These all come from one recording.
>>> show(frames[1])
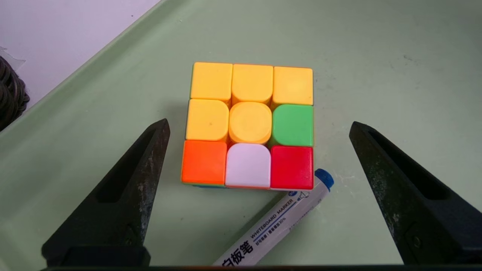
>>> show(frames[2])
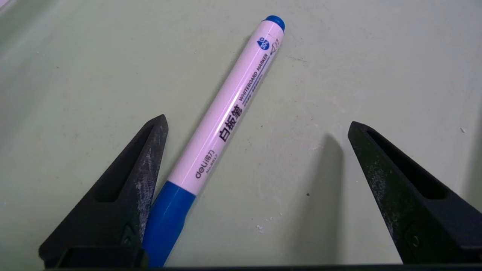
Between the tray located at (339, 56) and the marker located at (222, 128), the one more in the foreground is the marker.
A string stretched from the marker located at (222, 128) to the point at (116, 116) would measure 4.9 centimetres.
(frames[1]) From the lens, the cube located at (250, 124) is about 10.5 centimetres away.
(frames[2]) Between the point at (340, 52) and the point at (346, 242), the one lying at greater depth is the point at (340, 52).
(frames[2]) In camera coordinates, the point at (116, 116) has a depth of 10.9 centimetres.
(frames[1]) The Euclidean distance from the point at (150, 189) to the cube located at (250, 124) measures 4.8 centimetres.
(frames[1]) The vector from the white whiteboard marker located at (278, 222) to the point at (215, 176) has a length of 5.5 centimetres.
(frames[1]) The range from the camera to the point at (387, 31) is 18.0 centimetres.
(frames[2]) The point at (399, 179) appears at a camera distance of 8.1 centimetres.
